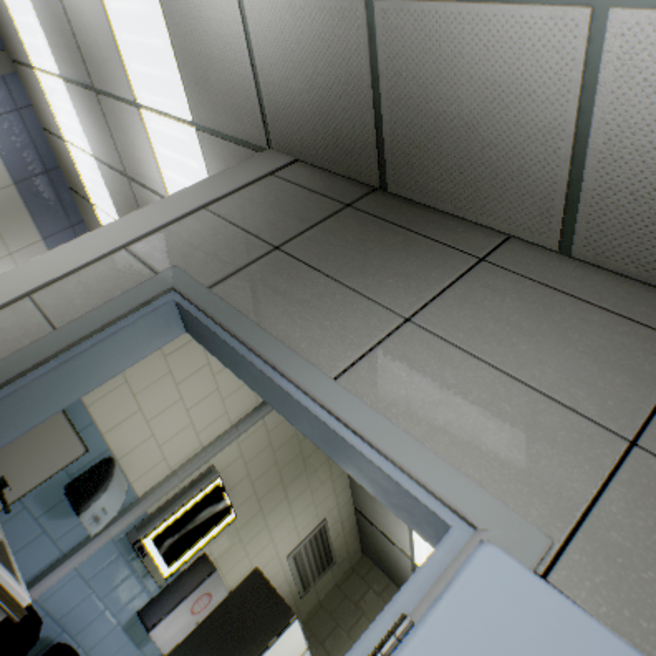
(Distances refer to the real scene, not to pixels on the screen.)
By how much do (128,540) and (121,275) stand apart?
2.13 meters

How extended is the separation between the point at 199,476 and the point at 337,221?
230 centimetres

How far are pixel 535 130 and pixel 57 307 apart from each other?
7.11ft

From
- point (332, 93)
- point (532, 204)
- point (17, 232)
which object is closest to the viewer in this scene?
point (532, 204)

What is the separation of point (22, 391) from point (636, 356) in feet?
7.16

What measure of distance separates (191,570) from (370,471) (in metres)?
3.24

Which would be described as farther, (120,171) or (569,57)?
(120,171)

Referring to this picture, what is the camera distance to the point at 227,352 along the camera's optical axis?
2.13 metres

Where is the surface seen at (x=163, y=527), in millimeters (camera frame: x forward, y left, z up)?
(3843, 1119, -1311)

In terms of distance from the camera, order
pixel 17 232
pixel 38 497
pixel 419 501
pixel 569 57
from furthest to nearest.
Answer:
pixel 17 232 → pixel 38 497 → pixel 569 57 → pixel 419 501

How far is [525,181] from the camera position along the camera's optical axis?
6.89ft

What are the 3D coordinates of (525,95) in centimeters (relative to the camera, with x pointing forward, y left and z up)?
(188, -74, 88)

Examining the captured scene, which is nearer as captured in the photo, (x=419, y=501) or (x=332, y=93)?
(x=419, y=501)

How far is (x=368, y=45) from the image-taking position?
7.47 ft

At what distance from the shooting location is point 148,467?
363 centimetres

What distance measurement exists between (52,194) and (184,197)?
21.2 ft

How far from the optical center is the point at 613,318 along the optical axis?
6.25 ft

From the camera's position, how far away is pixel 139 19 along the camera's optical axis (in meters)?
3.68

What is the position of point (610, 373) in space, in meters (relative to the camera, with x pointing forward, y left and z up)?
(1.74, -0.90, -0.13)

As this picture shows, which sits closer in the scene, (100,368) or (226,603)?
(100,368)

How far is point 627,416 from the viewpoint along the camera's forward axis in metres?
1.62

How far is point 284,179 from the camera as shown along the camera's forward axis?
3.05 m

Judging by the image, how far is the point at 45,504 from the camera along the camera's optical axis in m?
3.20
